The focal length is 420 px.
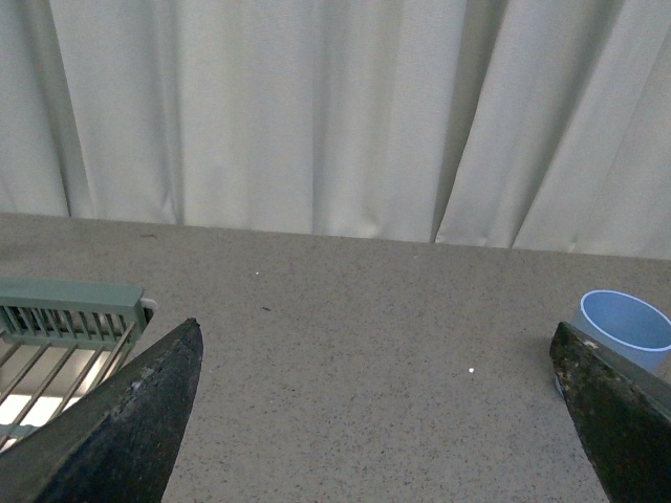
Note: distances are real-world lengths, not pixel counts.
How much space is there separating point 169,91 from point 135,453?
59.3 centimetres

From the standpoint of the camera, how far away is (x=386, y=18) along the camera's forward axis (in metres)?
0.51

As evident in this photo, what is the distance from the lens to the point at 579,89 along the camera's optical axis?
53.9cm

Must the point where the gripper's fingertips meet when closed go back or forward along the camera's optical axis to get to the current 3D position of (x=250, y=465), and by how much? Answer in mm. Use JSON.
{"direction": "forward", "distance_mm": 247}

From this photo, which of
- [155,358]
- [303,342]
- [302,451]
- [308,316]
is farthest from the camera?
[308,316]

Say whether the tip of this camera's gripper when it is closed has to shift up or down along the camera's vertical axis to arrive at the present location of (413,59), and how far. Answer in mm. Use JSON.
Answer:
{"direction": "up", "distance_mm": 268}

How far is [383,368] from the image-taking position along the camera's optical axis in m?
0.45

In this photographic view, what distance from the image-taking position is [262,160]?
1.986 feet

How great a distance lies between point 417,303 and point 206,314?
0.27 metres

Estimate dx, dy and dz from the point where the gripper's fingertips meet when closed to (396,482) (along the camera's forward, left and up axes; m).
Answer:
(0.245, -0.041, -0.169)

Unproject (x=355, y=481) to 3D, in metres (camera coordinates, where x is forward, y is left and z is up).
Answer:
(0.345, -0.018, -0.185)

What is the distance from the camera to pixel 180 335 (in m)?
0.09

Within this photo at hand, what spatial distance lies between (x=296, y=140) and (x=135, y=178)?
0.26 metres

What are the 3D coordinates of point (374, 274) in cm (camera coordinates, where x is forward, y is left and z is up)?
(59.1, -5.6, -2.2)

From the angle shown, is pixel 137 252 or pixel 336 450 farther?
pixel 137 252

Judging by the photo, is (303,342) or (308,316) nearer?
(303,342)

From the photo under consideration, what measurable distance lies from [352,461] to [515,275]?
386mm

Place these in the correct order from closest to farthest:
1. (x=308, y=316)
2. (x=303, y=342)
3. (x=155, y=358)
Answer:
(x=155, y=358) → (x=303, y=342) → (x=308, y=316)

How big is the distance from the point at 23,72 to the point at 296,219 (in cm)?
41.8

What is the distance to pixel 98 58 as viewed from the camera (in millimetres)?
538

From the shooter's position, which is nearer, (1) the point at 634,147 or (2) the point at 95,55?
(2) the point at 95,55

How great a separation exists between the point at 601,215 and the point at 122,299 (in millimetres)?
685

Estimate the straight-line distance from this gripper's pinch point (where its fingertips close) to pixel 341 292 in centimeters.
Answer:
45.2

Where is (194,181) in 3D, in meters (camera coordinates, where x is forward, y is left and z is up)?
(0.632, 0.212, 0.116)

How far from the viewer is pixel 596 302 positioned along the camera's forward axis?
42.2 centimetres

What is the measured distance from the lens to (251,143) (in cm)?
59.1

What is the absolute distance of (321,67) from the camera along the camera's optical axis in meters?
0.54
